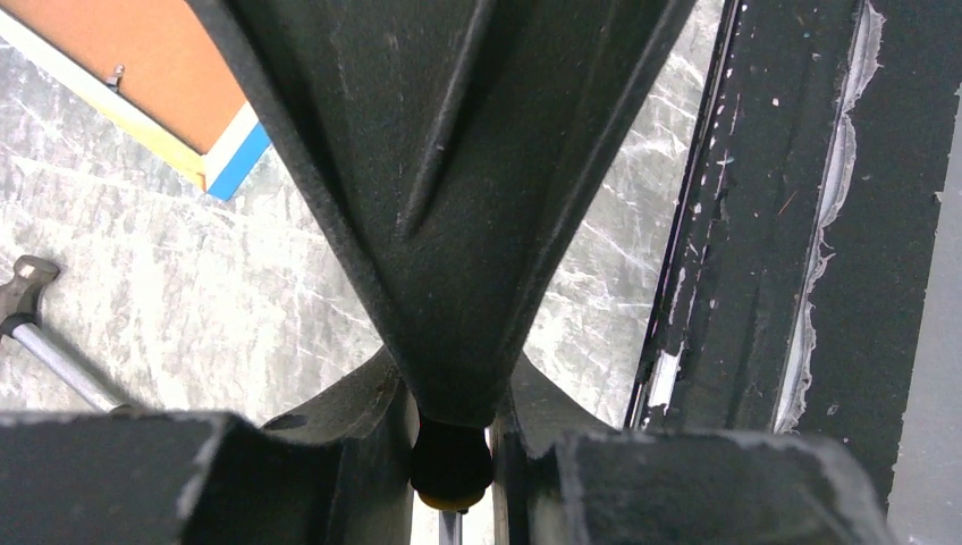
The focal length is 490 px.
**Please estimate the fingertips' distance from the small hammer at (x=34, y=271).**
about 0.312 metres

